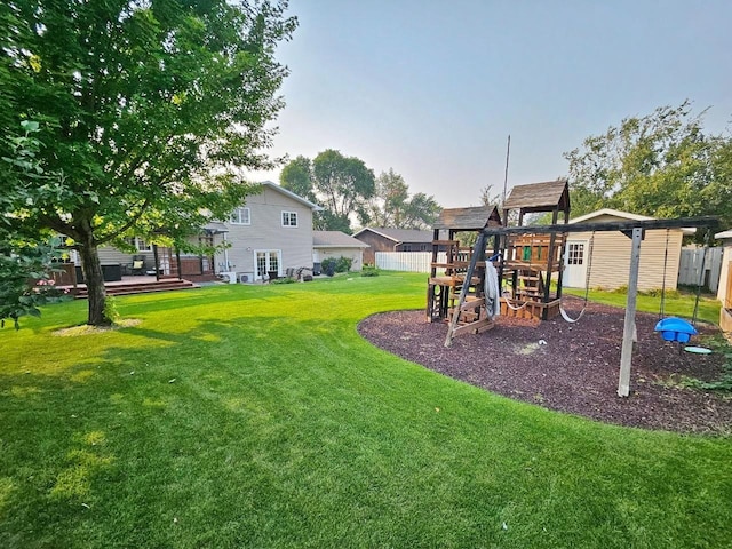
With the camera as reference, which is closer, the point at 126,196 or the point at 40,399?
the point at 40,399

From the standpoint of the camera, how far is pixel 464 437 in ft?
9.35

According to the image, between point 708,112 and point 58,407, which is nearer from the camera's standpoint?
point 58,407

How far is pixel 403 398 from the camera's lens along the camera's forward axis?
3.65 metres

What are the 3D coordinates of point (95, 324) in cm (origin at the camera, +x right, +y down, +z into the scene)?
(-598, 110, 673)

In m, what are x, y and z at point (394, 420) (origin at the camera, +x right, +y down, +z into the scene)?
(0.29, 1.51, 3.16)

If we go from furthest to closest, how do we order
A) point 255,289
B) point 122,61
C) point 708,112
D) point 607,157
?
point 607,157 → point 708,112 → point 255,289 → point 122,61

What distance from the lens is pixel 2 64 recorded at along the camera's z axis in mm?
3082

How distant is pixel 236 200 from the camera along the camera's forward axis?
754 cm

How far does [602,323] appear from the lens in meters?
7.23

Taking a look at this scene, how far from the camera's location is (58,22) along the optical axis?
13.0ft

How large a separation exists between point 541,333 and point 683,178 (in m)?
18.3

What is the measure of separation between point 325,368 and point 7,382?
409 cm

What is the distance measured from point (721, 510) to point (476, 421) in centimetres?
165

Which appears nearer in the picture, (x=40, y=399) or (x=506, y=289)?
(x=40, y=399)

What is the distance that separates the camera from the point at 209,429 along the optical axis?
297cm

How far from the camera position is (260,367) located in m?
4.56

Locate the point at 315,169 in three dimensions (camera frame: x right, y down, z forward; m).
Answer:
(-7.62, -15.66, 45.59)

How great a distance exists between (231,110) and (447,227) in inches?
226

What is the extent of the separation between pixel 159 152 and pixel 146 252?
1456cm

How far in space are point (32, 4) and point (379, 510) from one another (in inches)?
258

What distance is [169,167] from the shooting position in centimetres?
602

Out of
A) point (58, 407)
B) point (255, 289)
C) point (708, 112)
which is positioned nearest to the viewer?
point (58, 407)
